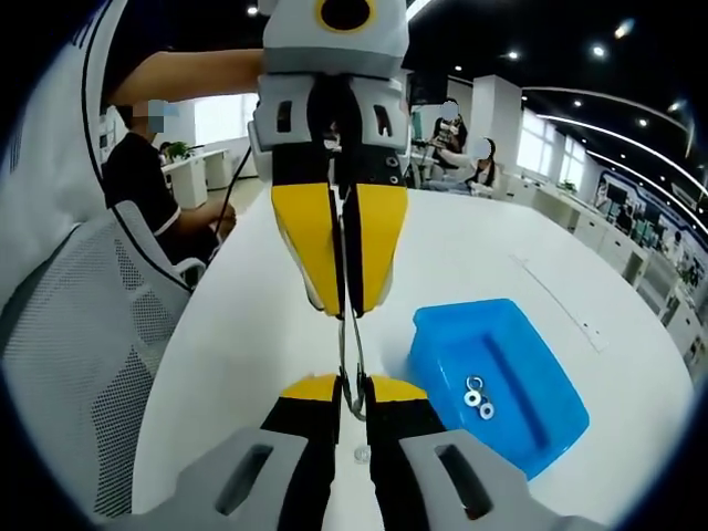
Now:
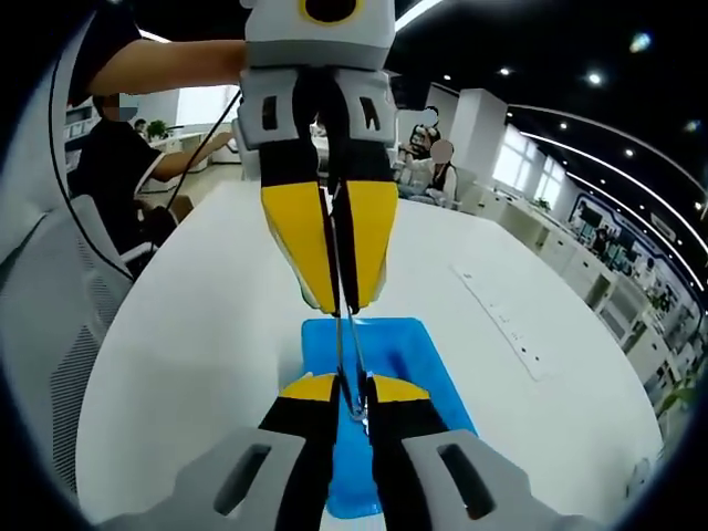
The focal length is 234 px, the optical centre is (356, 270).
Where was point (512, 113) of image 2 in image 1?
[527, 96]
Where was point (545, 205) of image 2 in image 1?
[571, 187]
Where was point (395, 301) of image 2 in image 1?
[472, 288]
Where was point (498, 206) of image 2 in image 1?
[527, 193]
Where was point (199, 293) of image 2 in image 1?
[275, 298]
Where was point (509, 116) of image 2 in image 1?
[524, 100]
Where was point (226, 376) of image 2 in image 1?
hidden
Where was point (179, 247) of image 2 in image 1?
[238, 253]
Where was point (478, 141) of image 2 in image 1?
[498, 129]
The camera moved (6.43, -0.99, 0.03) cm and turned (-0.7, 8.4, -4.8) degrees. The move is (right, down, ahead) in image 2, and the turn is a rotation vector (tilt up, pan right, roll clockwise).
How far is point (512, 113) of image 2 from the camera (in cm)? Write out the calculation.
Same point in image 1: (527, 96)
Lens distortion: too large to triangulate
Estimated depth ≈ 317.3 cm
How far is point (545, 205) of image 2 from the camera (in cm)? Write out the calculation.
Same point in image 1: (571, 187)
Lens distortion: too large to triangulate
Estimated depth ≈ 403.5 cm
